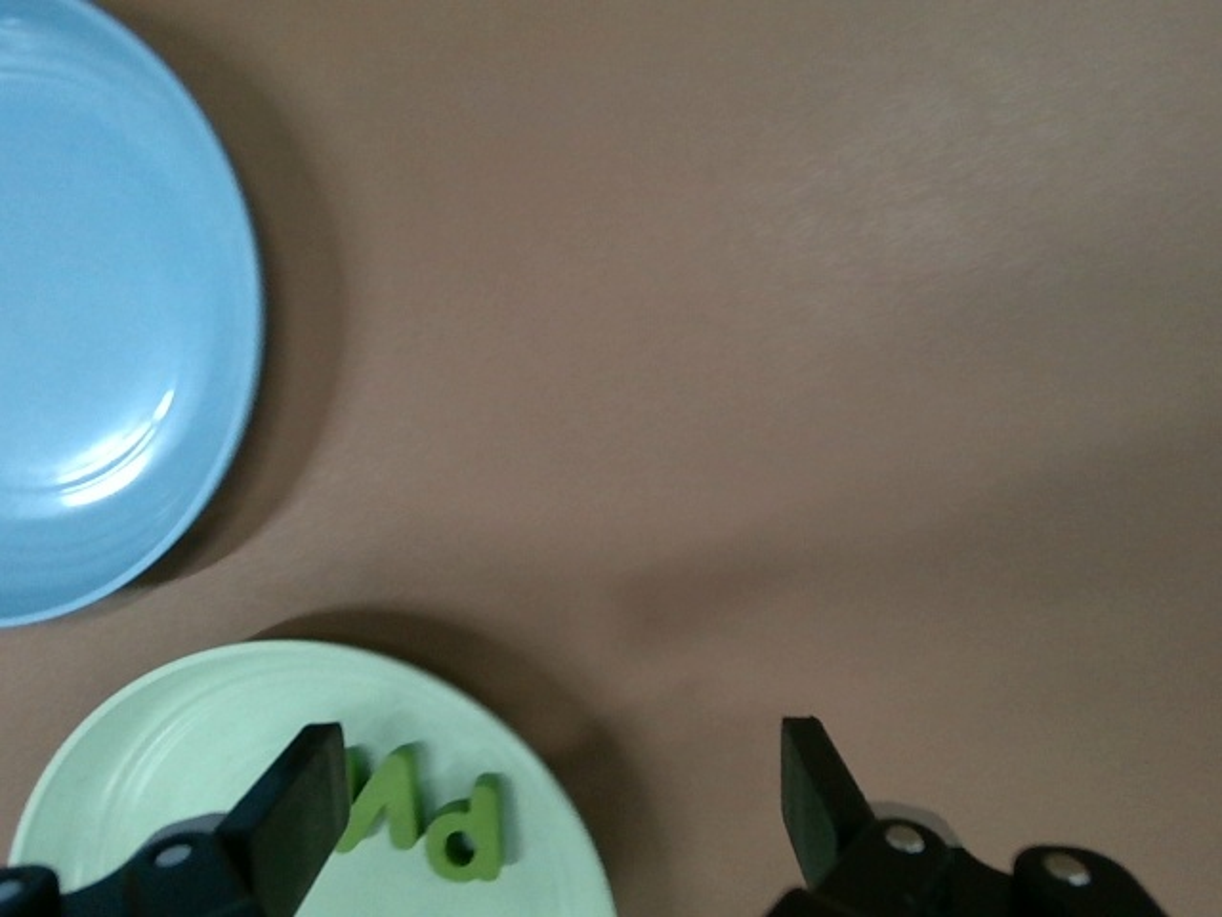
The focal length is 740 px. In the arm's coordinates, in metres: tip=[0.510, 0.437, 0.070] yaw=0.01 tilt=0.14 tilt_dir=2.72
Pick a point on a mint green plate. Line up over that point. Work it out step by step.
Mint green plate: pixel (176, 746)
Spot straight below the gripper: (608, 632)
Gap right in the picture ~ -0.145 m
Gap up in the picture ~ -0.039 m
Picture right, in the arm's axes = (cos(yaw), sin(yaw)) = (cos(0.01), sin(0.01)) = (1.000, 0.010)
Picture up, in the arm's axes = (-sin(yaw), cos(yaw)) = (-0.010, 1.000)
Move = gap right * picture right + gap up * picture up = -0.145 * (1.000, 0.010) + (-0.039) * (-0.010, 1.000) = (-0.145, -0.040) m
Goal = tip + move = (0.510, 0.437) + (-0.145, -0.040) = (0.365, 0.397) m
Distance to move = sqrt((-0.145)**2 + (-0.040)**2) = 0.150 m
Lined up before the move (within 0.02 m)? 0.150 >= 0.02, so no
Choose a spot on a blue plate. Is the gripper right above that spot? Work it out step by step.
Blue plate: pixel (128, 262)
Spot straight below the gripper: (608, 632)
Gap right in the picture ~ -0.155 m
Gap up in the picture ~ 0.123 m
Picture right, in the arm's axes = (cos(yaw), sin(yaw)) = (cos(0.01), sin(0.01)) = (1.000, 0.010)
Picture up, in the arm's axes = (-sin(yaw), cos(yaw)) = (-0.010, 1.000)
Move = gap right * picture right + gap up * picture up = -0.155 * (1.000, 0.010) + 0.123 * (-0.010, 1.000) = (-0.156, 0.121) m
Goal = tip + move = (0.510, 0.437) + (-0.156, 0.121) = (0.354, 0.558) m
Distance to move = sqrt((-0.156)**2 + 0.121**2) = 0.197 m
Lined up (within 0.02 m)? 0.197 >= 0.02, so no
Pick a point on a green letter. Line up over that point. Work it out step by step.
Green letter: pixel (464, 831)
Spot straight below the gripper: (608, 632)
Gap right in the picture ~ -0.048 m
Gap up in the picture ~ -0.067 m
Picture right, in the arm's axes = (cos(yaw), sin(yaw)) = (cos(0.01), sin(0.01)) = (1.000, 0.010)
Picture up, in the arm's axes = (-sin(yaw), cos(yaw)) = (-0.010, 1.000)
Move = gap right * picture right + gap up * picture up = -0.048 * (1.000, 0.010) + (-0.067) * (-0.010, 1.000) = (-0.047, -0.067) m
Goal = tip + move = (0.510, 0.437) + (-0.047, -0.067) = (0.463, 0.370) m
Distance to move = sqrt((-0.047)**2 + (-0.067)**2) = 0.082 m
Lined up before the move (within 0.02 m)? 0.082 >= 0.02, so no
